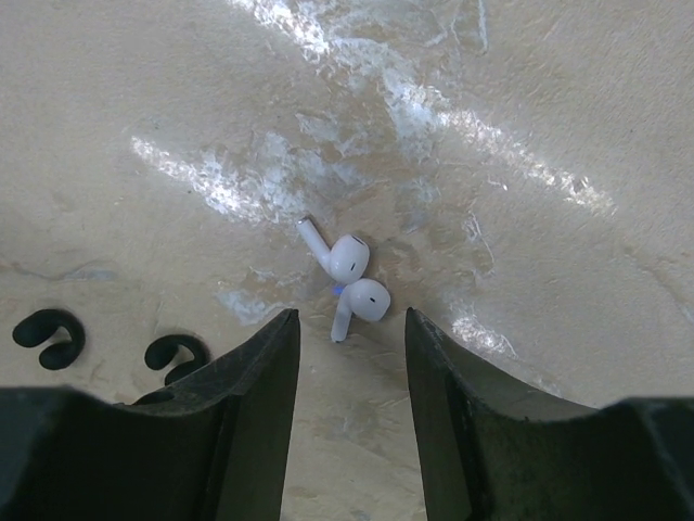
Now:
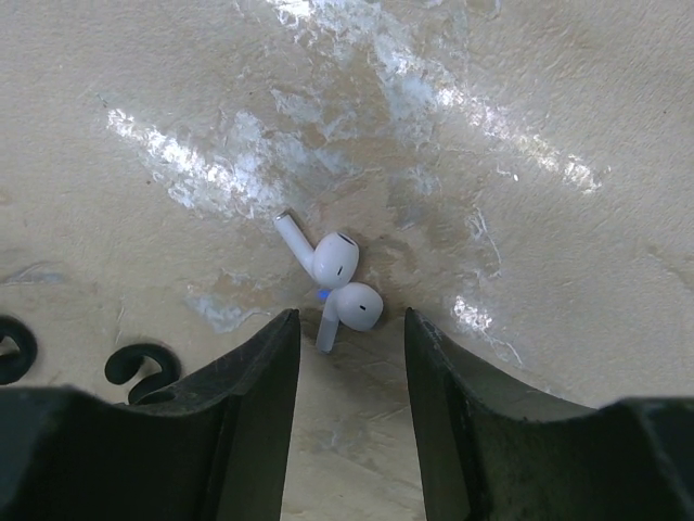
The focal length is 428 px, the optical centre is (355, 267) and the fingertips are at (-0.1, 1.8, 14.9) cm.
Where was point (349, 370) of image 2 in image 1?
[360, 360]
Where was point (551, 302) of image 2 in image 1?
[540, 298]
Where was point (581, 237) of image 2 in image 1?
[564, 239]
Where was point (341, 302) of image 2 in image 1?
[353, 296]
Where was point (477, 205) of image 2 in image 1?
[472, 211]
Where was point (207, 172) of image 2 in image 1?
[240, 183]
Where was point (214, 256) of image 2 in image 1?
[243, 256]
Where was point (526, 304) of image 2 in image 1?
[517, 299]
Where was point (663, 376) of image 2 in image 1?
[644, 366]
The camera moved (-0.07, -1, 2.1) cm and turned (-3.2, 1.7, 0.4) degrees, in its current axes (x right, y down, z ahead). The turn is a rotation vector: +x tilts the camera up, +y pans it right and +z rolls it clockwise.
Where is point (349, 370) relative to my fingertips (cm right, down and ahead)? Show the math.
Match in image 1: (360, 360)
Lens distortion: small
Without the rotation = (360, 360) rotated by (3.2, -1.7, -0.4) degrees = (348, 335)
Disparity in y = 335 - 370 = -35 px
Pixels from centre = 335 - 267 = 68 px
Depth = (focal length * move down - pixels from centre * move ahead) / disparity = (428 * (-1) - 68 * 2.1) / (-35) = (-428 - 142.8) / (-35) = -570.8 / (-35) = 16.3 cm
Right of the camera = (x - centre x) * depth / focal length = (349 - 355) * 16.3 / 428 = -0.2 cm
Down from the camera = (y - centre y) * depth / focal length = (370 - 267) * 16.3 / 428 = 3.9 cm
Offset = (right, down, depth) - fingertips = (-0.2, 3.9, 16.3) - (-0.1, 1.8, 14.9) = (-0.1, 2.1, 1.4) cm
Between the fingers? no
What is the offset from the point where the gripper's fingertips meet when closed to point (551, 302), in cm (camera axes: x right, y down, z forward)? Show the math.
Match in image 1: (540, 298)
Lens distortion: small
Without the rotation = (540, 298) rotated by (3.2, -1.7, -0.4) degrees = (525, 273)
Disparity in y = 273 - 302 = -29 px
Pixels from centre = 273 - 267 = 6 px
Depth = (focal length * move down - pixels from centre * move ahead) / disparity = (428 * (-1) - 6 * 2.1) / (-29) = (-428 - 12.6) / (-29) = -440.6 / (-29) = 15.2 cm
Right of the camera = (x - centre x) * depth / focal length = (551 - 355) * 15.2 / 428 = 7.0 cm
Down from the camera = (y - centre y) * depth / focal length = (302 - 267) * 15.2 / 428 = 1.2 cm
Offset = (right, down, depth) - fingertips = (7.0, 1.2, 15.2) - (-0.1, 1.8, 14.9) = (7.1, -0.6, 0.3) cm
Between the fingers? no
